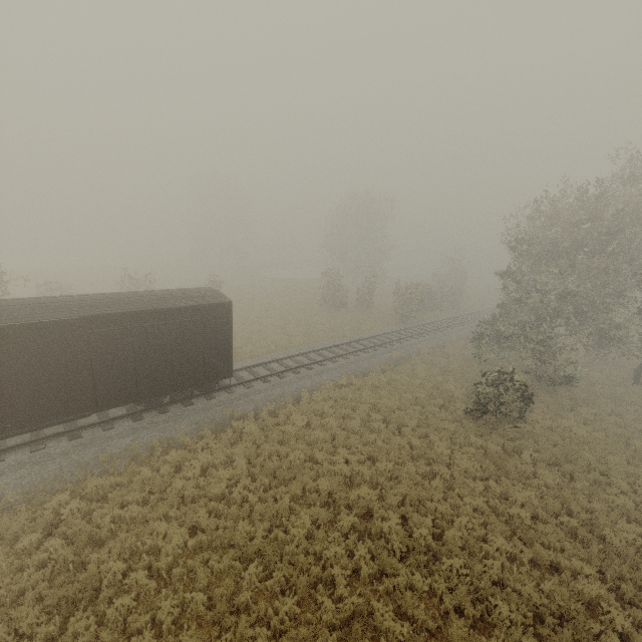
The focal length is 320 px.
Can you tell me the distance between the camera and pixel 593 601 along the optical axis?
8312mm

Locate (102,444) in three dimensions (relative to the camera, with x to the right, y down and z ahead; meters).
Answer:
(-8.09, 4.60, 11.91)

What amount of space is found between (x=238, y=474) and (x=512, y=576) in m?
8.61

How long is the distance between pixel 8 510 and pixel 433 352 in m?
23.9

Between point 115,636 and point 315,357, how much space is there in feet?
51.4

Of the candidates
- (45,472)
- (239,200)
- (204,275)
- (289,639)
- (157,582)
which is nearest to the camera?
(289,639)

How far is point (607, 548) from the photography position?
9758mm

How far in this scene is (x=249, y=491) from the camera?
36.2 ft

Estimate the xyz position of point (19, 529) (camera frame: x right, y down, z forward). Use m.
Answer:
(-8.27, 5.71, 8.80)

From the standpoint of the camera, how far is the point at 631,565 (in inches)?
362

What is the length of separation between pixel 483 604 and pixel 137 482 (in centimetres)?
1044

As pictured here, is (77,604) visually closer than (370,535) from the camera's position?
Yes

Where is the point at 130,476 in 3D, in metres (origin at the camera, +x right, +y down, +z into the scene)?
(-6.51, 5.35, 11.00)

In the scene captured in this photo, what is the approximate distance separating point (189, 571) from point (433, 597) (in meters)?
6.30

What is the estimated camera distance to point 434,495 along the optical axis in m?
10.9

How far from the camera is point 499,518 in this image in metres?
10.6

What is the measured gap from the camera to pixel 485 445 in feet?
46.1

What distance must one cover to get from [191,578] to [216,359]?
7.96 m

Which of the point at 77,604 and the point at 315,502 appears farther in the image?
the point at 315,502

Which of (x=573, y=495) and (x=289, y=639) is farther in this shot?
(x=573, y=495)

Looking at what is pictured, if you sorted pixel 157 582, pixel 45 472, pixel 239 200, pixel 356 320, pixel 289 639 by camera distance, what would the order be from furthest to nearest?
pixel 239 200, pixel 356 320, pixel 45 472, pixel 157 582, pixel 289 639
